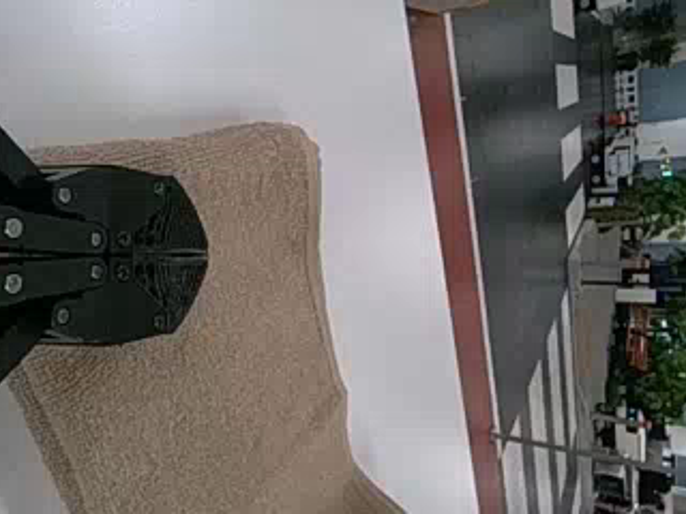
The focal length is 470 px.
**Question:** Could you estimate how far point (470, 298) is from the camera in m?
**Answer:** 3.10 m

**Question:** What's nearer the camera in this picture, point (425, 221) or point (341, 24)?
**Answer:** Point (341, 24)

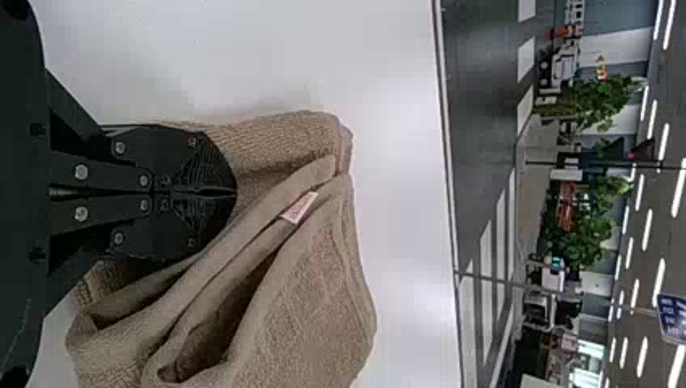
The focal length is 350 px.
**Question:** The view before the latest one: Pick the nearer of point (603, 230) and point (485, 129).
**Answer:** Point (485, 129)

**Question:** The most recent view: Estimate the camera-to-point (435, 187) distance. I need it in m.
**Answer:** 0.45 m

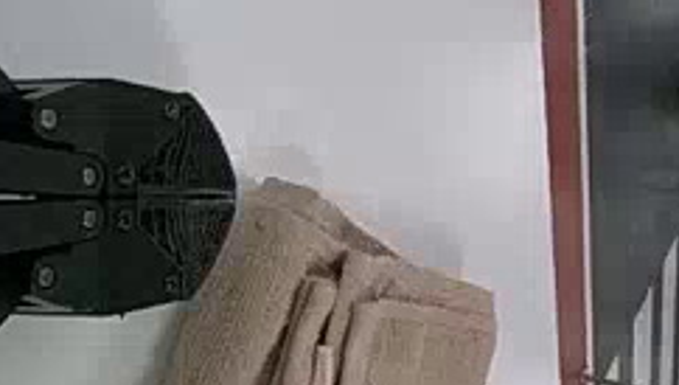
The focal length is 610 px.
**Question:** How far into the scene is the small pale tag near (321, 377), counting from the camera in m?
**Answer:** 0.26 m

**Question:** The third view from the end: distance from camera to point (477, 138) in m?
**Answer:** 3.18 m

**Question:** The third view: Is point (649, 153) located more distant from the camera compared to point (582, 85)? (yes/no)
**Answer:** Yes

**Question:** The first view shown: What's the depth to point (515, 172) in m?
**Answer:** 4.02 m

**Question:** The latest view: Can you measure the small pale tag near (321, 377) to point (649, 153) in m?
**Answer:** 4.52 m

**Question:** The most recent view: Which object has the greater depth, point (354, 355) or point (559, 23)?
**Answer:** Point (559, 23)

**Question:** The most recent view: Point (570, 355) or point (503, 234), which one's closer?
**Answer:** Point (503, 234)

